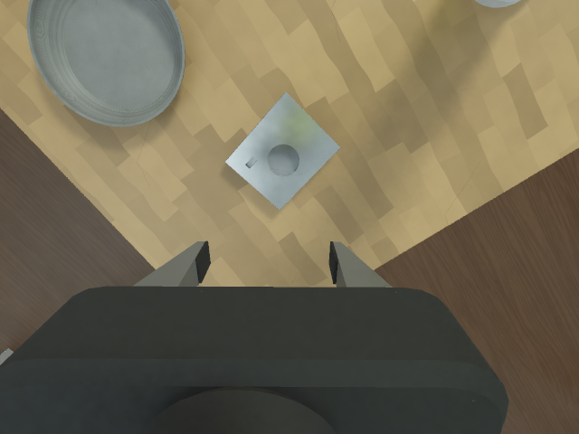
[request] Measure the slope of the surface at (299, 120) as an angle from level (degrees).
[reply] 0
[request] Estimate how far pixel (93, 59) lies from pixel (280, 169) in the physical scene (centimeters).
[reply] 22.5
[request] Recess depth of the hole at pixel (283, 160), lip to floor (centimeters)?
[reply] 1.1
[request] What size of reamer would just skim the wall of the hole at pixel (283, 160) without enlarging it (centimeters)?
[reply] 3.6
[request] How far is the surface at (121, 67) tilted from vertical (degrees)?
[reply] 90
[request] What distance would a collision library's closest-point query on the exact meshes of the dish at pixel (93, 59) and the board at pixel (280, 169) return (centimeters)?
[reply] 7.8
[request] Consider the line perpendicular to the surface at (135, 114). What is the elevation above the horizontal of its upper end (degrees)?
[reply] 45
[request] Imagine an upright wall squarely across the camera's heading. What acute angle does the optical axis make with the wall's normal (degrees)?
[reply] 71
